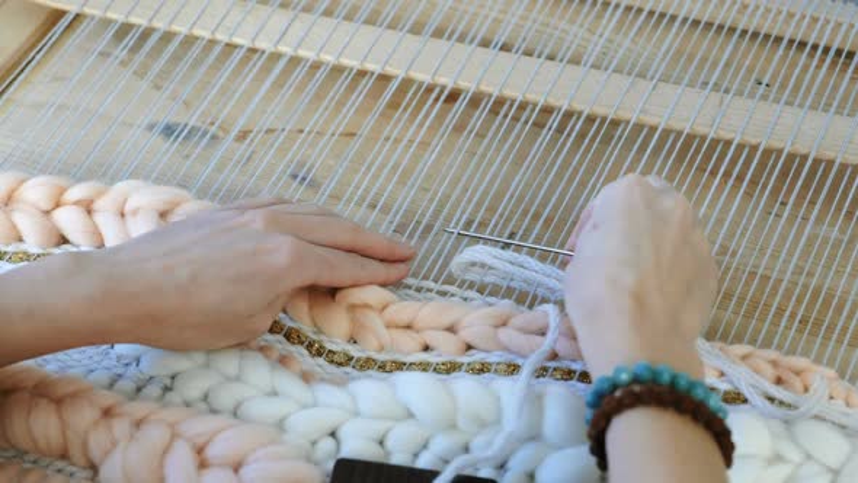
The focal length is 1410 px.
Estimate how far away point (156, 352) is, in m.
0.841
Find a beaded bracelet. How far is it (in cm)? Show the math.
Position in the image: (656, 400)
Endpoints: (594, 415), (723, 419)
Size in pixels = √((723 - 594)² + (419 - 415)²) = 129 px
True size ≈ 6.5 cm
Distance from the camera = focal length · true size / size in pixels = 1410 · 6.5 / 129 = 71.0 cm
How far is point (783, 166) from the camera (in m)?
1.037
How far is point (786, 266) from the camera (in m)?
0.983
